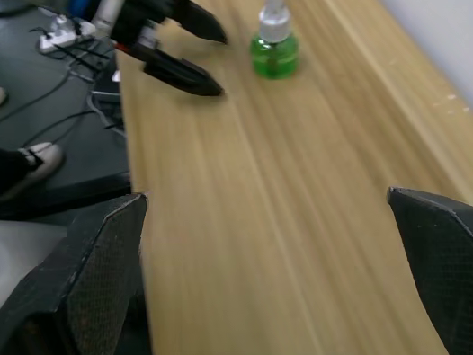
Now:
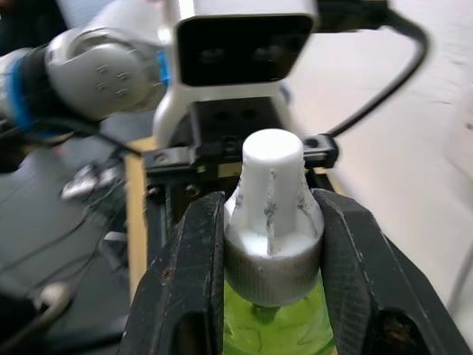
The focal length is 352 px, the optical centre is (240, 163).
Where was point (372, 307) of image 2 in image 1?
on the gripper
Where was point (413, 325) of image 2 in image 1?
on the gripper
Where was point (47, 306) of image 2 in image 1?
[41, 161]
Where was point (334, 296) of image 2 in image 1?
on the gripper
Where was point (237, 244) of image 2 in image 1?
moved
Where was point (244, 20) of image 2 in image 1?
moved
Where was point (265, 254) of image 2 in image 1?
moved
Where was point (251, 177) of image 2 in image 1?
moved
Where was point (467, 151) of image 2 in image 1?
out of view
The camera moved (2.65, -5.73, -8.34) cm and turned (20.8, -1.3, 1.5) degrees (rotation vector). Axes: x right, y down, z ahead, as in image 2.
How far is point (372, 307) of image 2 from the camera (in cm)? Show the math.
In image 1: it moves with the camera, so can't triangulate
Depth by eye ≈ 5.9 cm
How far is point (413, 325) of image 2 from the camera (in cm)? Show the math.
In image 1: it moves with the camera, so can't triangulate
Depth by eye ≈ 5.7 cm
